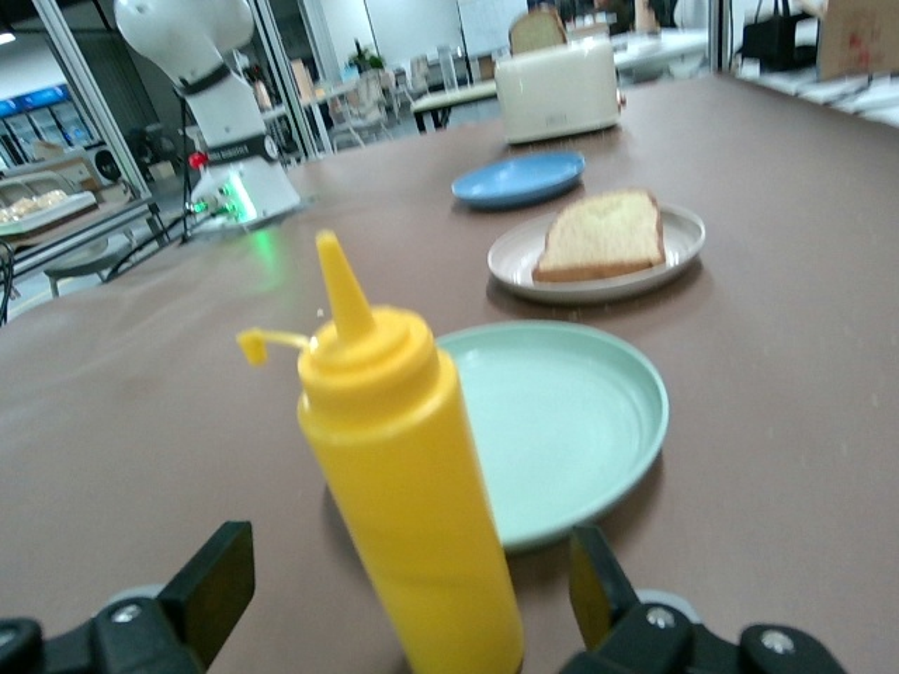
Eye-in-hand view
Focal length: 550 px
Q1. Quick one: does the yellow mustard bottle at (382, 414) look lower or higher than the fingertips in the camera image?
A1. higher

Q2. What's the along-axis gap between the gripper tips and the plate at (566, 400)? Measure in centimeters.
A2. 18.2 cm

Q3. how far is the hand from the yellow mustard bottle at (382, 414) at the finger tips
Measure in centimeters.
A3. 4.8 cm

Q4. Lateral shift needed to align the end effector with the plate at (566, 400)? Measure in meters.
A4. right: 0.085 m

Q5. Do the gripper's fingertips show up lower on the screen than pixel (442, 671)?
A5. no

